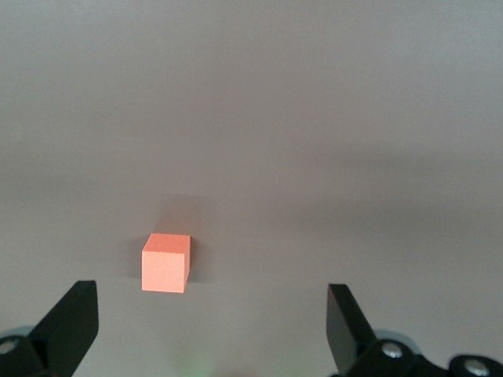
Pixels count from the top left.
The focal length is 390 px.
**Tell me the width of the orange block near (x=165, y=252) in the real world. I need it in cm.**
7

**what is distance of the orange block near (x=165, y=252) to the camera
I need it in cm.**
55

